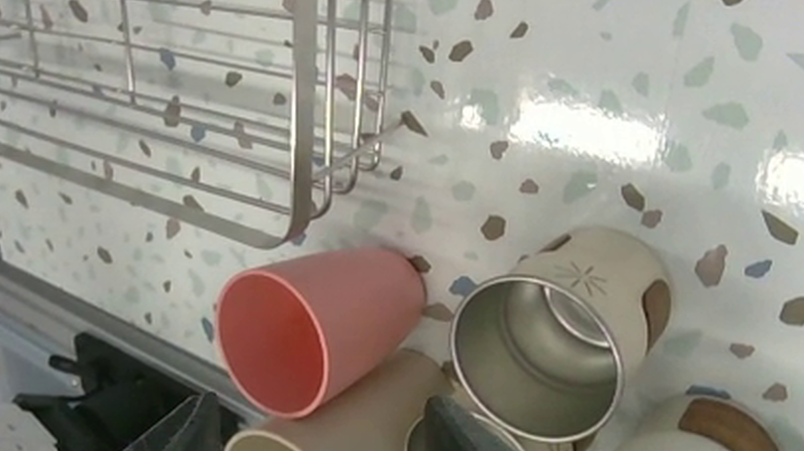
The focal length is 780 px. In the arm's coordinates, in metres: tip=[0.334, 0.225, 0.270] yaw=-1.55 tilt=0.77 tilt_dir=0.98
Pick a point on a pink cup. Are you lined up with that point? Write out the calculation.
Pink cup: pixel (332, 338)
Going straight down, the gripper lands at: (702, 148)
Error right in the picture: about -0.124 m
Error up in the picture: about -0.092 m
Picture right, in the arm's axes = (cos(yaw), sin(yaw)) = (cos(-1.55), sin(-1.55)) = (0.021, -1.000)
Picture up, in the arm's axes = (-sin(yaw), cos(yaw)) = (1.000, 0.021)
Move = error right * picture right + error up * picture up = -0.124 * (0.021, -1.000) + (-0.092) * (1.000, 0.021) = (-0.095, 0.122) m
New position = tip + move = (0.334, 0.225) + (-0.095, 0.122) = (0.239, 0.347) m
Distance to move = sqrt((-0.095)^2 + 0.122^2) = 0.155 m
Lined up (within 0.02 m)? 0.155 >= 0.02, so no
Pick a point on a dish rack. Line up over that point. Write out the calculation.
Dish rack: pixel (149, 54)
Going straight down, the gripper lands at: (702, 148)
Error right in the picture: about -0.352 m
Error up in the picture: about 0.008 m
Picture right, in the arm's axes = (cos(yaw), sin(yaw)) = (cos(-1.55), sin(-1.55)) = (0.021, -1.000)
Picture up, in the arm's axes = (-sin(yaw), cos(yaw)) = (1.000, 0.021)
Move = error right * picture right + error up * picture up = -0.352 * (0.021, -1.000) + 0.008 * (1.000, 0.021) = (0.001, 0.352) m
New position = tip + move = (0.334, 0.225) + (0.001, 0.352) = (0.335, 0.577) m
Distance to move = sqrt(0.001^2 + 0.352^2) = 0.352 m
Lined up before the move (within 0.02 m)? 0.352 >= 0.02, so no
